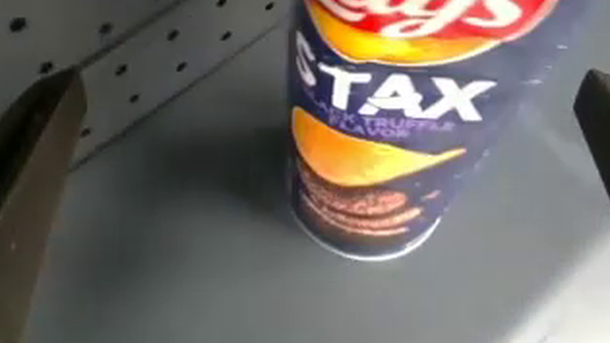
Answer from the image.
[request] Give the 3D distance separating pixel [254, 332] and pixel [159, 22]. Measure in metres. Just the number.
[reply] 0.117
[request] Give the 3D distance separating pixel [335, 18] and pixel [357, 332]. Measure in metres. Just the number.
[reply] 0.147
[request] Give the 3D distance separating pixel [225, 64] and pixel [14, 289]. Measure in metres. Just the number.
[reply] 0.196
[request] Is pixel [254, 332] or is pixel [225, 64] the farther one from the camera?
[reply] pixel [225, 64]
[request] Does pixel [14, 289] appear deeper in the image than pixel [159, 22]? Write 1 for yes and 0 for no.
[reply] 0
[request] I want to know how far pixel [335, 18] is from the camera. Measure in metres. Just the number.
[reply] 0.111
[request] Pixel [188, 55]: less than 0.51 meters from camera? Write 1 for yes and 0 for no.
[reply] 1
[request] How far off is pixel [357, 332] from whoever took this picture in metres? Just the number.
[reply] 0.232
